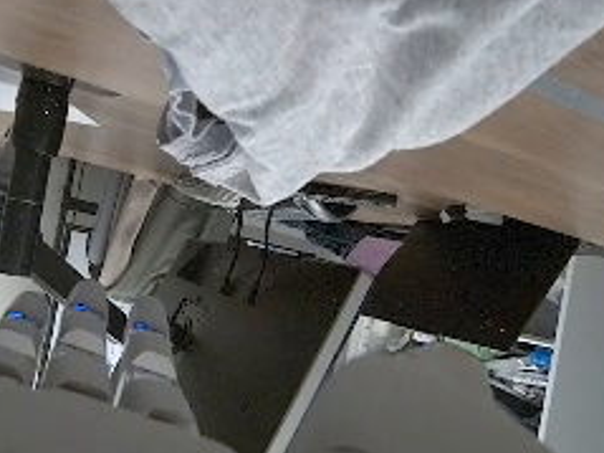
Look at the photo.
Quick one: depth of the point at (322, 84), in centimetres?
21.0 centimeters
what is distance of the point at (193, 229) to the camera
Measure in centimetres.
151.8 centimeters
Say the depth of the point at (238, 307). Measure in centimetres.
84.0 centimeters
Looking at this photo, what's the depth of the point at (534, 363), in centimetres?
196.8 centimeters
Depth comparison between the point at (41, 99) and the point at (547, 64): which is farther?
the point at (41, 99)
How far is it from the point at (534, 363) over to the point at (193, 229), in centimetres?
118.4 centimeters
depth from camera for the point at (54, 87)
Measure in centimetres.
47.9 centimeters
